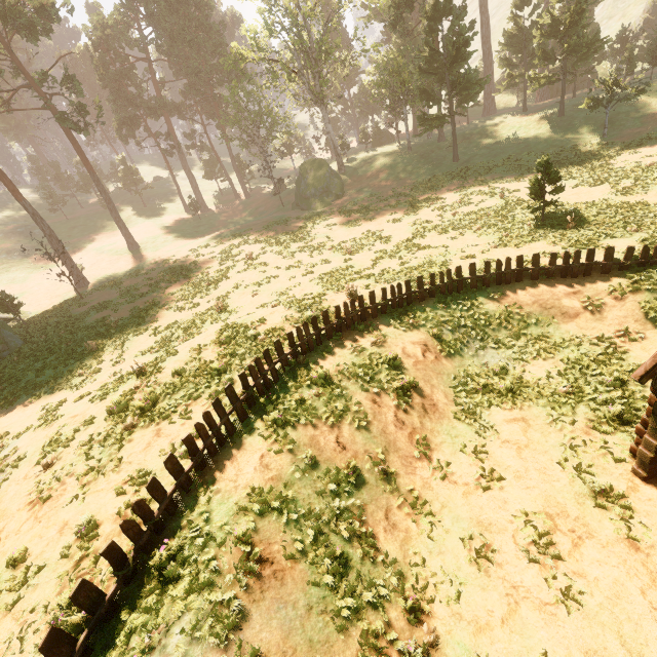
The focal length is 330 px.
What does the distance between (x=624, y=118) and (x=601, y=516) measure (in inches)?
1480

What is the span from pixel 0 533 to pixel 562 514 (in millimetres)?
13929

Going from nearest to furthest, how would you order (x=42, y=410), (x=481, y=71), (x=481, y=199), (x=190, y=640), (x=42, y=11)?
1. (x=190, y=640)
2. (x=42, y=410)
3. (x=481, y=199)
4. (x=42, y=11)
5. (x=481, y=71)

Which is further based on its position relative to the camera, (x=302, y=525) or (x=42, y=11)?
(x=42, y=11)

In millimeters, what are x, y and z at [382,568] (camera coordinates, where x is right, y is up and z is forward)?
(1259, -5601, 7676)

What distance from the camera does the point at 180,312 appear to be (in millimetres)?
22031

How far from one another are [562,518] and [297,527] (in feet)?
20.7

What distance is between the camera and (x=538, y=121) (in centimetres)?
3459

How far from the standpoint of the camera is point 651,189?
61.5 feet

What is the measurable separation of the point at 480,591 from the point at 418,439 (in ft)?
12.9

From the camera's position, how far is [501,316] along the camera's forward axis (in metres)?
14.0

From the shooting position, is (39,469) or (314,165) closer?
(39,469)

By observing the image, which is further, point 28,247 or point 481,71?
point 481,71

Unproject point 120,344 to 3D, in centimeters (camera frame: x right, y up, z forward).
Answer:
(-1270, -97, 2006)

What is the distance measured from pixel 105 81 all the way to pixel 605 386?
62172 millimetres

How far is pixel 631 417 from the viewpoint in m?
9.26

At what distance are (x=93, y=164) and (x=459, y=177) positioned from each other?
6891 centimetres

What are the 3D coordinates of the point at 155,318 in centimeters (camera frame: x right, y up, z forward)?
(-1158, 65, 2198)

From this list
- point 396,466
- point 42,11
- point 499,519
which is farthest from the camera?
point 42,11

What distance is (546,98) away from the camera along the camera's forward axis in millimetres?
44000

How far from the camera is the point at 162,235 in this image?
45.3 m

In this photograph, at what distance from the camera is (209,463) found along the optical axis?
8.66m

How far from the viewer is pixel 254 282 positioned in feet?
76.5
